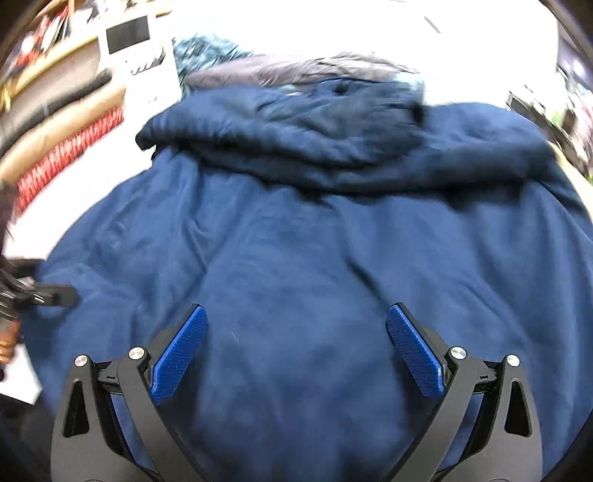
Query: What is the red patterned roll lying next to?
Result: The red patterned roll is next to a tan roll.
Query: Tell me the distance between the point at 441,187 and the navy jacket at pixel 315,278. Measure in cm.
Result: The 3D distance between the point at 441,187 and the navy jacket at pixel 315,278 comes to 13.7 cm.
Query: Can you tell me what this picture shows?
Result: A gripper camera looks down at a large piece of dark fabric spread over a white surface, with rolled and bundled materials around it.
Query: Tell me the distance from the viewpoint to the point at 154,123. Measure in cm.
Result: The camera is separated from the point at 154,123 by 23.7 cm.
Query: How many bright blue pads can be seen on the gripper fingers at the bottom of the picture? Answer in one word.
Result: Two
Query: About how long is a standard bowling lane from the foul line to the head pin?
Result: It is about 60 feet, or roughly 18 metres, long.
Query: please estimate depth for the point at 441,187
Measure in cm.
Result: The point at 441,187 is at a depth of 16.8 cm.
